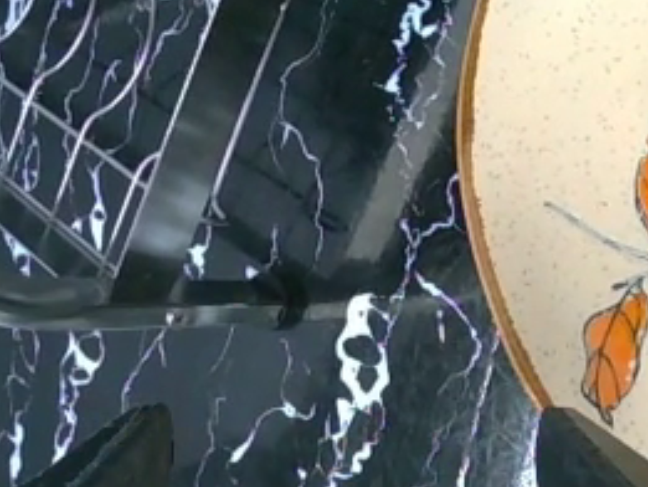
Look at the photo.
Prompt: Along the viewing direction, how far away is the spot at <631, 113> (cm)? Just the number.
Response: 22.9

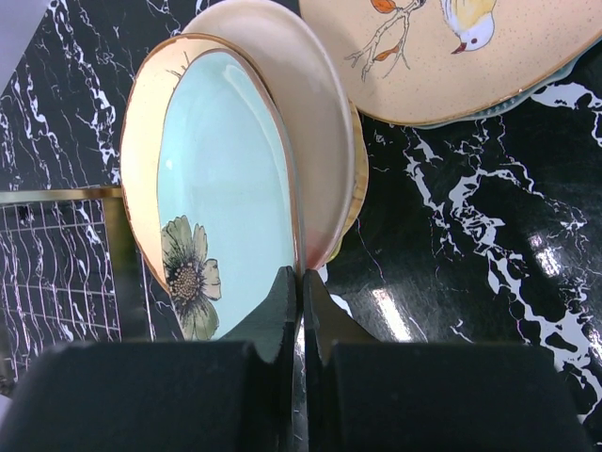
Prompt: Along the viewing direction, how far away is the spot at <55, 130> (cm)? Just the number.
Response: 53.7

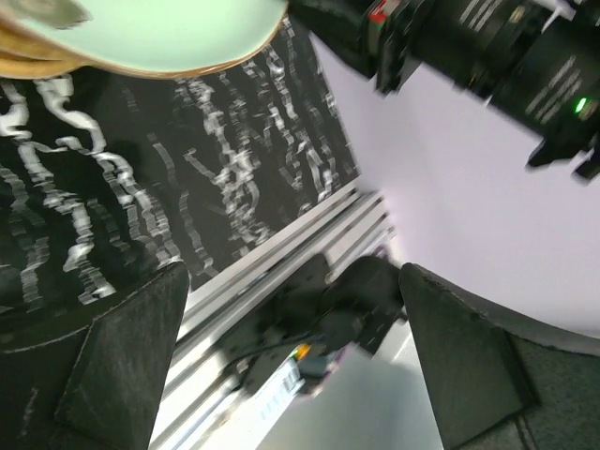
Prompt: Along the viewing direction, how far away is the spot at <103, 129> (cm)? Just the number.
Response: 30.4

